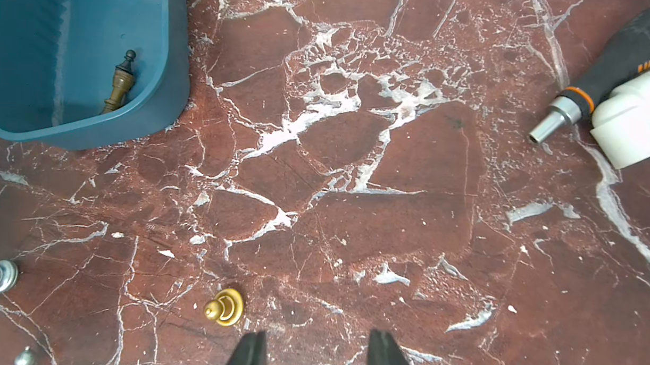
[request] Is a rightward move in the image the correct choice for getting from the gold pawn to the white elbow fitting?
[reply] Yes
[request] Which way does the gold pawn slide in the picture if it's pulled toward the white elbow fitting, left or right?
[reply] Right
[request] Would the white elbow fitting have a bigger row number than the gold pawn in an image array where row 0 is the top?
[reply] No
[request] Viewed upside down, would the white elbow fitting look lower in the photo than the gold pawn?
[reply] Yes
